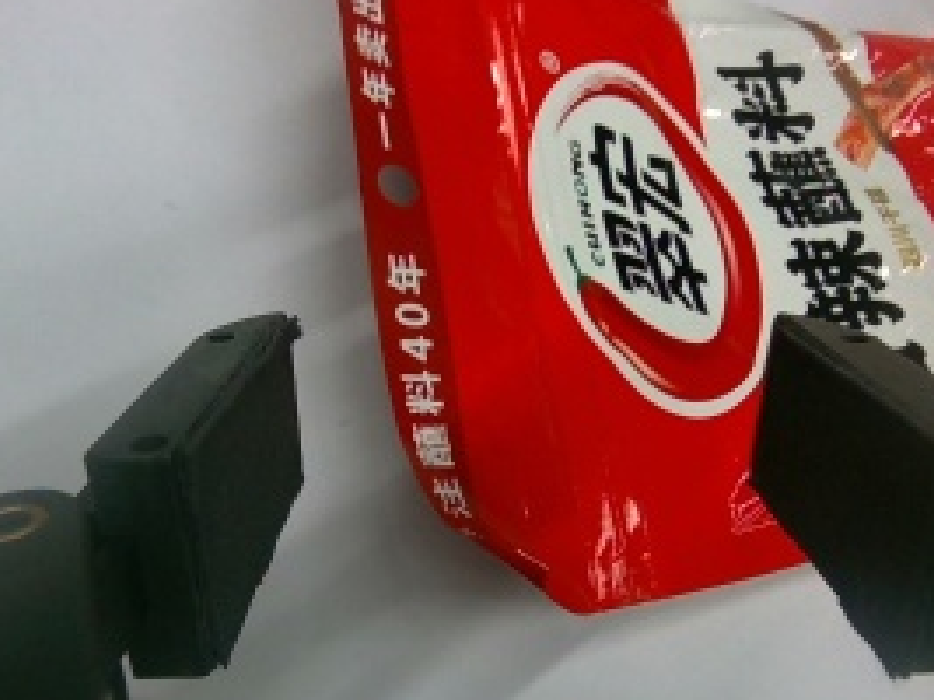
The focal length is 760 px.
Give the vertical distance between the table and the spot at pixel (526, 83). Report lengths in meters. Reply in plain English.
It's 0.018 m up.
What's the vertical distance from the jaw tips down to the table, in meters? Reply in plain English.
I'd estimate 0.045 m.
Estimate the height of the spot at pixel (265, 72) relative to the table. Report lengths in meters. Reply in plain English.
It's 0.000 m up.
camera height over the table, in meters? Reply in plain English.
It's 0.138 m up.
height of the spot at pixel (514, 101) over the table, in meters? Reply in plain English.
Its height is 0.019 m.
